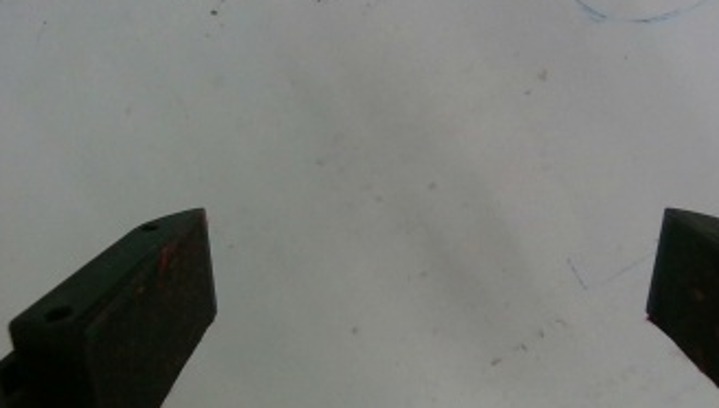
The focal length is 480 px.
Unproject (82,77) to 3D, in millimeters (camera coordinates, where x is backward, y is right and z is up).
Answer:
(-253, -143, 65)

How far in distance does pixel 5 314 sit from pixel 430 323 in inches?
9.05

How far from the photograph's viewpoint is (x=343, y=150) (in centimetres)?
24.5

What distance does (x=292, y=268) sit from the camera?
253 mm

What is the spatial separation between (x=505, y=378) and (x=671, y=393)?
89 mm

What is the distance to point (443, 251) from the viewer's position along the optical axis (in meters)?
0.246

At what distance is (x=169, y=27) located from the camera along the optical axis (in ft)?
0.808

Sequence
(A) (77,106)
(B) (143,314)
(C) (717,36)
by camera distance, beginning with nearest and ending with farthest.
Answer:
(B) (143,314)
(C) (717,36)
(A) (77,106)

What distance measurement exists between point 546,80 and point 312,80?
0.118 metres

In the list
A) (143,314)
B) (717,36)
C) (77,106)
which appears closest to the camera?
(143,314)

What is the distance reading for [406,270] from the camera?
0.248 metres

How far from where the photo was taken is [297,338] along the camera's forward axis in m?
0.257

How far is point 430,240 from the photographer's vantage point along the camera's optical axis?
0.806ft

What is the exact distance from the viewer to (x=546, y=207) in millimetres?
239

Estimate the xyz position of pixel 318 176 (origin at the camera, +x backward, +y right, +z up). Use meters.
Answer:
(-0.248, -0.020, 0.014)

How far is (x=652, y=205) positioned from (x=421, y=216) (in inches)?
4.64

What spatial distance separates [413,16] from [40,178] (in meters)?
0.212

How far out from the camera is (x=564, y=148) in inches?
9.27

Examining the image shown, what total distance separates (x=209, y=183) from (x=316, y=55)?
0.086 meters

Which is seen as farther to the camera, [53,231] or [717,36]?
[53,231]

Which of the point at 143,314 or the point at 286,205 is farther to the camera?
the point at 286,205

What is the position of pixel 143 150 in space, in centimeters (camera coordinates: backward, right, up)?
(-25.4, -11.2, 2.8)

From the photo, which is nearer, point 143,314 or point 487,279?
point 143,314
